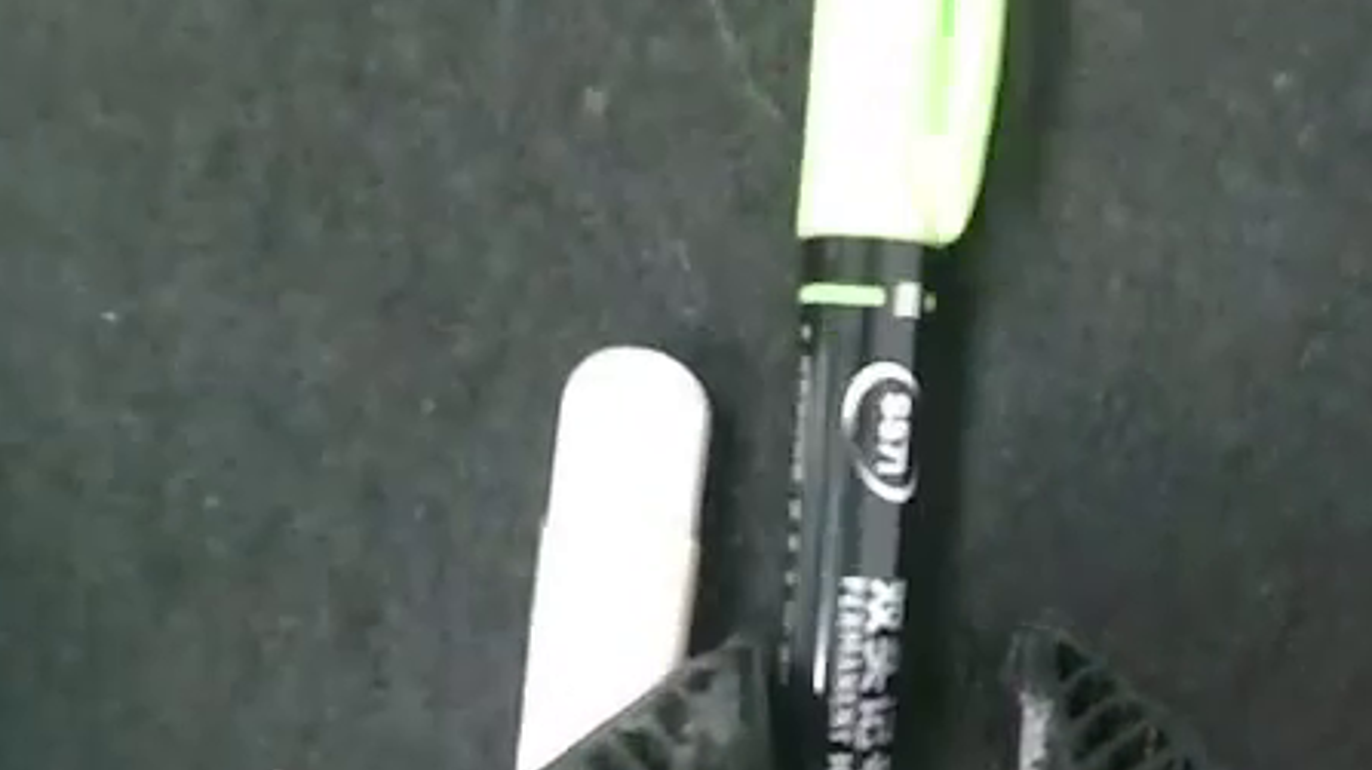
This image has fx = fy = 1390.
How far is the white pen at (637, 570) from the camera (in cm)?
11.9
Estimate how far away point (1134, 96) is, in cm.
12.1
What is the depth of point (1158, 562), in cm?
12.4
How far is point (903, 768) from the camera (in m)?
0.127
